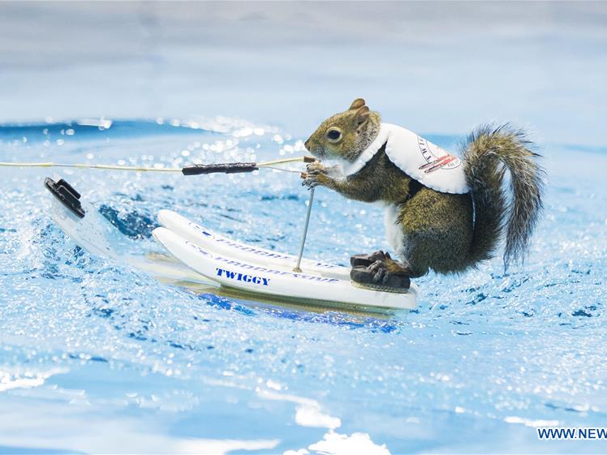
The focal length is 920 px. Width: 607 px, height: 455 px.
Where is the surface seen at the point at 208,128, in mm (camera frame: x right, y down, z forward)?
(-693, -719, 6653)

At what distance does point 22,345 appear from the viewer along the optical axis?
2.94 metres

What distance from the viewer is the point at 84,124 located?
255 inches

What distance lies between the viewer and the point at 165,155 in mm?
5801

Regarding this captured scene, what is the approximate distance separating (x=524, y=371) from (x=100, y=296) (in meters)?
1.46

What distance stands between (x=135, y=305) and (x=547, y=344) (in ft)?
4.68

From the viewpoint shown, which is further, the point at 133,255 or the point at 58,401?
the point at 133,255

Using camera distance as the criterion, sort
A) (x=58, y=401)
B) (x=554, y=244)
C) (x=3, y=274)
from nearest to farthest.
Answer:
1. (x=58, y=401)
2. (x=3, y=274)
3. (x=554, y=244)

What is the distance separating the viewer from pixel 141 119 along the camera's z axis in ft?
21.9

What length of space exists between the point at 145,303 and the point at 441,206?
1062mm

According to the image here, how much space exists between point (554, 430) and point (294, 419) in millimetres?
786

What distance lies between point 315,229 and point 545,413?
1984mm

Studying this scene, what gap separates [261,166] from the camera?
3406 mm

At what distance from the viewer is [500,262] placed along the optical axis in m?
4.12

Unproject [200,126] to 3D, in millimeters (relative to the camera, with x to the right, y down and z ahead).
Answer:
(-750, -742, 6696)

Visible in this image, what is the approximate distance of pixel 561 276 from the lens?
3821 millimetres

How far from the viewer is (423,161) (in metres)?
3.10

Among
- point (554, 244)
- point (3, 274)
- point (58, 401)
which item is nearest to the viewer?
point (58, 401)

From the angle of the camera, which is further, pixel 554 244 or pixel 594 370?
pixel 554 244

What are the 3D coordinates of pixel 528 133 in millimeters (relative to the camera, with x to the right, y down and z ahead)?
(764, -319, 3111)

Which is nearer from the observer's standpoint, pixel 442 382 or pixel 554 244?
pixel 442 382

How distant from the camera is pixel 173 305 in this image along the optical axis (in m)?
3.18

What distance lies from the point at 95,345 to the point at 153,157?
9.36ft
